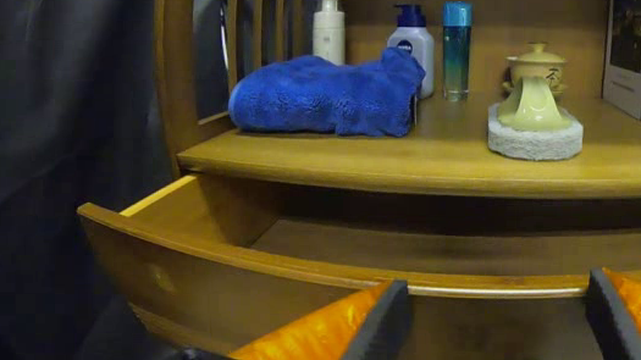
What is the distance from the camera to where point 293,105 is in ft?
1.038

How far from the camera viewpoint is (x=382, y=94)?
300 millimetres

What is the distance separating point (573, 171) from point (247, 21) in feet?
1.100

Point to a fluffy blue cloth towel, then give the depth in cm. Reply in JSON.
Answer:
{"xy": [330, 95], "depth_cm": 30.8}

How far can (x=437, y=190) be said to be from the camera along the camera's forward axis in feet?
0.771

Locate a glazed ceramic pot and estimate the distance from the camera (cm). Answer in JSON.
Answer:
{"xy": [534, 90], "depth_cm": 24.8}

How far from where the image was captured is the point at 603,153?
9.22 inches

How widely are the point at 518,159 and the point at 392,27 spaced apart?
35.5 centimetres

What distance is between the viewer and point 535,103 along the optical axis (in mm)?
240

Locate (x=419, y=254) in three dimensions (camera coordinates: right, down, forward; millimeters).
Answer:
(83, 76, 343)

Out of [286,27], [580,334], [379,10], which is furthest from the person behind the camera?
[379,10]

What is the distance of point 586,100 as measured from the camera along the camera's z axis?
410mm

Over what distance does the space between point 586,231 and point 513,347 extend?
254 mm

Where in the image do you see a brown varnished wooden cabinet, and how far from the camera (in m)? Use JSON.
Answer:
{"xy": [497, 159], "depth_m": 0.250}

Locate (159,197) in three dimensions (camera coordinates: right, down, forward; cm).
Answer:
(-12.2, 1.8, 27.8)

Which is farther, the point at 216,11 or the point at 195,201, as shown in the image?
the point at 216,11

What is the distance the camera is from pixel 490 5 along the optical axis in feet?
1.472

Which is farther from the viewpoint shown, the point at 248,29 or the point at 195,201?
the point at 248,29

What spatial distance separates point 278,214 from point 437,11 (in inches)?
14.26

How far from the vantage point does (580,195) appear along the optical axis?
20.2 centimetres
